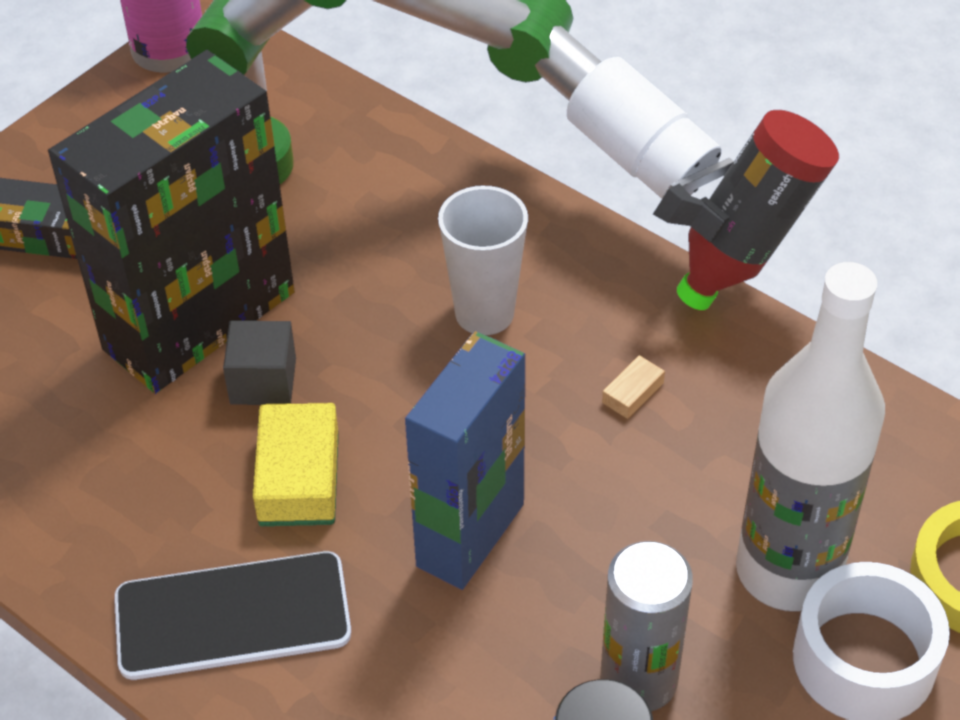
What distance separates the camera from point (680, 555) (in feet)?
3.68

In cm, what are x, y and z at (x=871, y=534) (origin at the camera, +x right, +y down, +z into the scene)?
(28.3, 12.6, 128.9)

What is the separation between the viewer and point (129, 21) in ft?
5.22

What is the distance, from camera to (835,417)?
43.11 inches

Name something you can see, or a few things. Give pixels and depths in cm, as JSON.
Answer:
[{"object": "bottle", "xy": [758, 203], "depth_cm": 132.8}]

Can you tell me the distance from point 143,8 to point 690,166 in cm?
52.8

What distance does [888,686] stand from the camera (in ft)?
3.79

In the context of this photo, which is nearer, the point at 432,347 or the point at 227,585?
the point at 227,585

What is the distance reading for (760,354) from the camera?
1.40 metres

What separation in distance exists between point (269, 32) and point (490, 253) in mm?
254

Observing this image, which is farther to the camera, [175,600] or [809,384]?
[175,600]

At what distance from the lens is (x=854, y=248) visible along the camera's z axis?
2691 millimetres

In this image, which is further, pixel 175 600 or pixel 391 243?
pixel 391 243

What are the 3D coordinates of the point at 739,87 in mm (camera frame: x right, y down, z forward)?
(427, -448, 2927)

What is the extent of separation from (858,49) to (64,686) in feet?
5.46

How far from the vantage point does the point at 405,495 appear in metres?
1.32

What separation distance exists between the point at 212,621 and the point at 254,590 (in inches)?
1.46

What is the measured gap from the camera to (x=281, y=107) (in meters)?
1.59
